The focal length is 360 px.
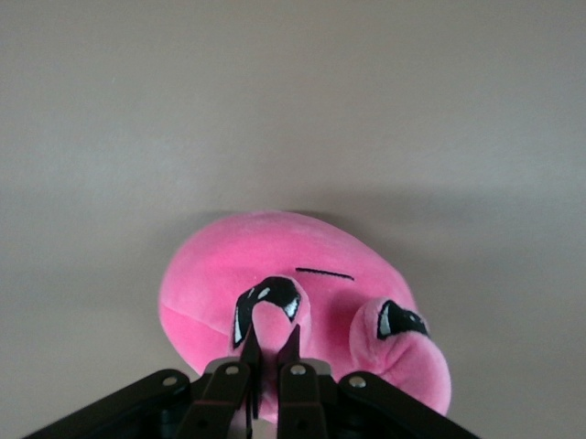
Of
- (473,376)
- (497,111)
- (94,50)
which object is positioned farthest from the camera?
(473,376)

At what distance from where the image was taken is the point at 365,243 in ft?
1.092

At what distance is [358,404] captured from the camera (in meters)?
0.102

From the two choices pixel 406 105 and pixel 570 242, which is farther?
pixel 570 242

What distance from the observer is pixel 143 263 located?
0.324 m

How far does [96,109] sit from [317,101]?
193mm

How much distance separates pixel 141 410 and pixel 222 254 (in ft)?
0.437

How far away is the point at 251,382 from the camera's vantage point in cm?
12.0

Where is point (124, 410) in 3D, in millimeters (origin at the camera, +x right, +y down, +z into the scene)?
(-47, 52, 98)

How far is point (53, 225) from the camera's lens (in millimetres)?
316

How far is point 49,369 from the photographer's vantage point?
329 mm

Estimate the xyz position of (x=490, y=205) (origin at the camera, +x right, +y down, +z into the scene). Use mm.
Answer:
(185, -17, 335)

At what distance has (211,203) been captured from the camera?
32.1 centimetres

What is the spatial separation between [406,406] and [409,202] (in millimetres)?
255

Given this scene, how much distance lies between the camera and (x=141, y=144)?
0.312 m

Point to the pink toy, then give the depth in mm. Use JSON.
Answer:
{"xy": [274, 257], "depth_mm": 217}

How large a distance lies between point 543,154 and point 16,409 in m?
0.552

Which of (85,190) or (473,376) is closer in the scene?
(85,190)
